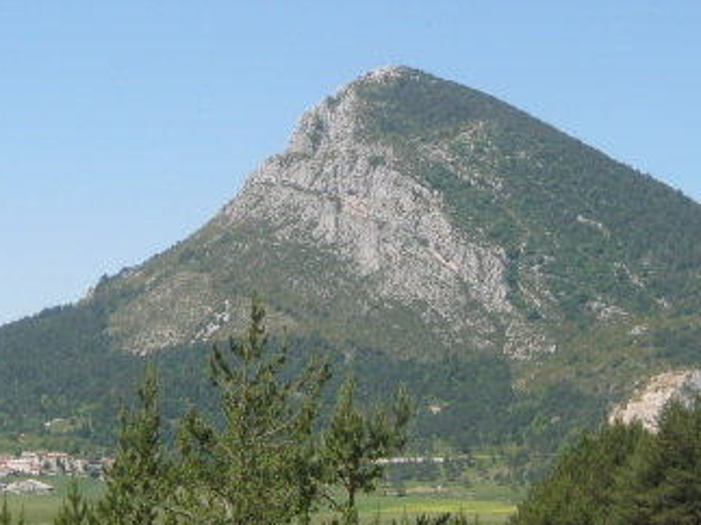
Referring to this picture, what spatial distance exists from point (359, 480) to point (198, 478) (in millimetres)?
3580

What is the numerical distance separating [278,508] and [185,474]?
1859 millimetres

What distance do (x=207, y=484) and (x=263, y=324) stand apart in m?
3.21

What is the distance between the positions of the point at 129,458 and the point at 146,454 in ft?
1.16

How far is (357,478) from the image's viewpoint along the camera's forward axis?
2424 centimetres

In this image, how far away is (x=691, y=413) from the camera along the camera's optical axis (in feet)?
234

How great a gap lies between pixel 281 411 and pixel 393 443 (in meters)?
2.50

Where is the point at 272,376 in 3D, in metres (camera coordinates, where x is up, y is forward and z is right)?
(-1.96, 23.12, -1.35)

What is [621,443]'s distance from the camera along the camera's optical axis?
76486 millimetres

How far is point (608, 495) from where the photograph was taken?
216 ft

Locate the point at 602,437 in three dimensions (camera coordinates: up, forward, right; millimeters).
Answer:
(-10125, 77616, 14653)

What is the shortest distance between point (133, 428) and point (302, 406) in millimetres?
3025

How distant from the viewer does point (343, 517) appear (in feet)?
76.1

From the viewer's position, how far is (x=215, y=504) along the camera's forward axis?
2128 centimetres

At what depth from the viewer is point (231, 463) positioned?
71.8 ft

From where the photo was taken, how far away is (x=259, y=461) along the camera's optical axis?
21757 millimetres

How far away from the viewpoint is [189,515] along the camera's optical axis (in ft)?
69.4

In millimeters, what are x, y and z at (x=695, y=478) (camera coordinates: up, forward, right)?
(-10251, 63625, 16442)
